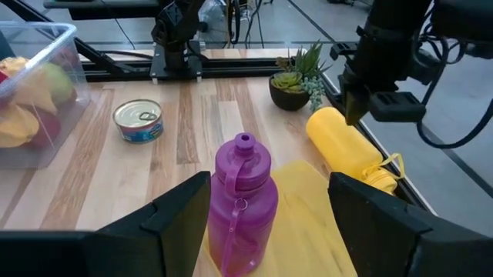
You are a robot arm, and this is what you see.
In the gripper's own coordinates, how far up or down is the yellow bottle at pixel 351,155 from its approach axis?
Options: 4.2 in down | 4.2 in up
4.2 in down
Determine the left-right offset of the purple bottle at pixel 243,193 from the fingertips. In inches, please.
0.5 in to the left.
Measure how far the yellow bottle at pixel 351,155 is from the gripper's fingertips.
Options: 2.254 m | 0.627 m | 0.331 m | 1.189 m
0.331 m
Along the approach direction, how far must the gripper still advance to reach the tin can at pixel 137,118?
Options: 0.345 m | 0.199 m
0.345 m
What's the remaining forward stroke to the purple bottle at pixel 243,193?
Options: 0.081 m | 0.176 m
0.081 m
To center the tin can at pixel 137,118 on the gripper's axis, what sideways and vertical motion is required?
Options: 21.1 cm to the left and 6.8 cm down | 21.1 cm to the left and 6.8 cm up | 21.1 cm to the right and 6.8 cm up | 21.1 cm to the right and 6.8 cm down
21.1 cm to the left and 6.8 cm down
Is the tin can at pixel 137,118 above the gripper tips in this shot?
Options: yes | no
yes
